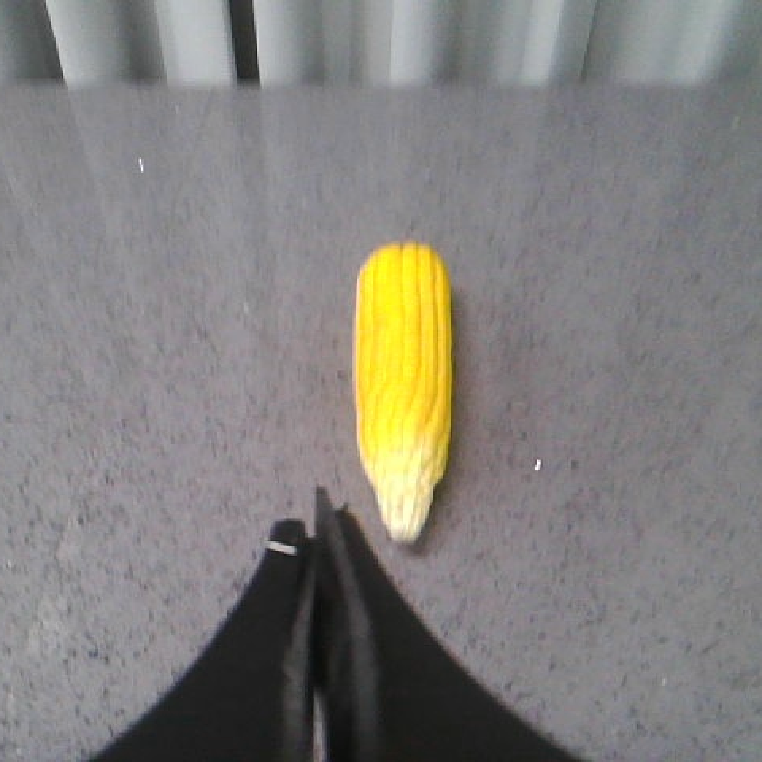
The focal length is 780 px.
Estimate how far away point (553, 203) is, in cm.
54.2
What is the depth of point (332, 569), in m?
0.095
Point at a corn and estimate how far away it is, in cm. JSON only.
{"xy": [402, 294], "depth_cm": 40.4}
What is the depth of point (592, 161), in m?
0.581
